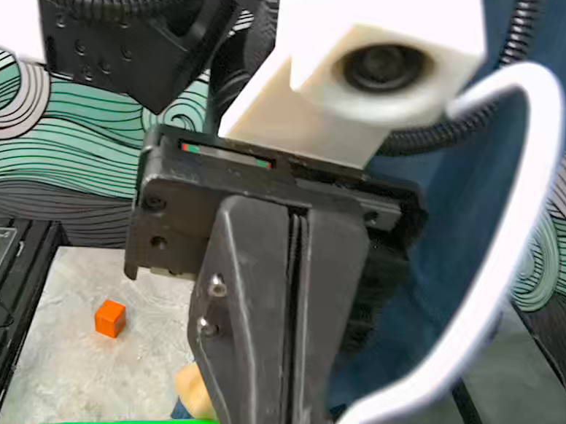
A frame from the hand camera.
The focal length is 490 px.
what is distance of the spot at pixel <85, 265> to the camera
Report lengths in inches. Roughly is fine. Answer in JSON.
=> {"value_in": 29}
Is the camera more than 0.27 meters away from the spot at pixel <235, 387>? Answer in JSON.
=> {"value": false}
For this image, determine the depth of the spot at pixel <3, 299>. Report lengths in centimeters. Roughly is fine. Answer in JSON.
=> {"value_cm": 64}
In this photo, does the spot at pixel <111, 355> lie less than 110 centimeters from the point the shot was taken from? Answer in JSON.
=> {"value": true}
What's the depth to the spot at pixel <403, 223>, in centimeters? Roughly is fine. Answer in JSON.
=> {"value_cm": 19}
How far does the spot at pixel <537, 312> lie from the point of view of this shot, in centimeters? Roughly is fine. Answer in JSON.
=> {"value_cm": 80}
